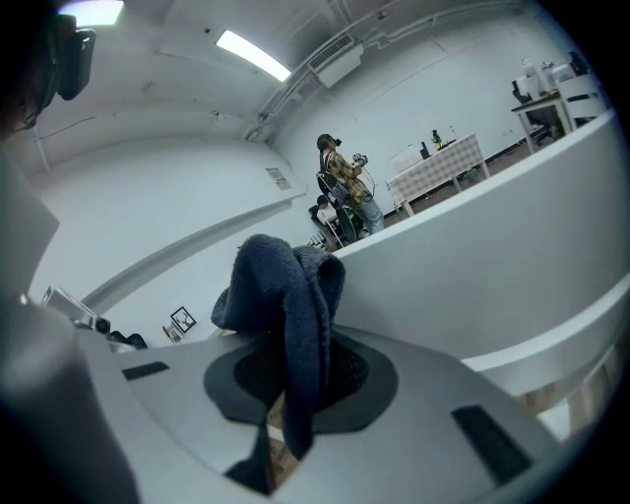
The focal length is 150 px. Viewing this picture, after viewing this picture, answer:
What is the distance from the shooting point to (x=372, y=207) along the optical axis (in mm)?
1511

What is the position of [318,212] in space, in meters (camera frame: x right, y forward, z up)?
(0.159, 2.804, 0.735)

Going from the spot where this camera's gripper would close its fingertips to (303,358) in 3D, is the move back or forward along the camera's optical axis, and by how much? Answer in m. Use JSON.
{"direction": "back", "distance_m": 0.049}

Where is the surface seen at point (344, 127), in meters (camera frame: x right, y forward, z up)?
(0.652, 2.352, 2.365)

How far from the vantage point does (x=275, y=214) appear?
2463 mm

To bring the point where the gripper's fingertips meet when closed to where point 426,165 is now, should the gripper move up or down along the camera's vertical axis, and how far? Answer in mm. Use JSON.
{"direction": "up", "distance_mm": 784}

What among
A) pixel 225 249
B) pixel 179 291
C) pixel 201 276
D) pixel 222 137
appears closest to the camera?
pixel 179 291

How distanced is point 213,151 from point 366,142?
265.4cm

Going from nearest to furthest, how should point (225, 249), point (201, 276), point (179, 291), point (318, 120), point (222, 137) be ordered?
point (179, 291)
point (201, 276)
point (225, 249)
point (222, 137)
point (318, 120)

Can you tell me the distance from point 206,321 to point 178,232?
0.915m

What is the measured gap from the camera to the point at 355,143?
2422 millimetres

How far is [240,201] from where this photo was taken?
6.222 feet

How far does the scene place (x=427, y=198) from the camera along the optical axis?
218.7 cm

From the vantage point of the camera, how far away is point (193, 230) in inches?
51.53

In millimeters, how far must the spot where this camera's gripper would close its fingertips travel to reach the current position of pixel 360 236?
2791

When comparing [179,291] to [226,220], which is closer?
[179,291]

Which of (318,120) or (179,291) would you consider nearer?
(179,291)

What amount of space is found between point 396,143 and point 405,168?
129.6 cm

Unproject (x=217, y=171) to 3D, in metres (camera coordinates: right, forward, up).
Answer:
(-1.311, 1.761, 1.110)

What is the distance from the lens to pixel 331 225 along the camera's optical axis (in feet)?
8.437

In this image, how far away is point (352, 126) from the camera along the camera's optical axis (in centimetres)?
228.3

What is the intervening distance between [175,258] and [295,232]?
1.860 m

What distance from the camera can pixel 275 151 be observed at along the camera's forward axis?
307.2 centimetres

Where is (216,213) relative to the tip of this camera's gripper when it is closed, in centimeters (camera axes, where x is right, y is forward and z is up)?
(-110.7, 146.6, 49.5)

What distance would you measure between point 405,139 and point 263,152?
2764 millimetres

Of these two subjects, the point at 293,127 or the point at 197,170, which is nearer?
the point at 197,170

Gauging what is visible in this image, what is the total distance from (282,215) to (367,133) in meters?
2.227
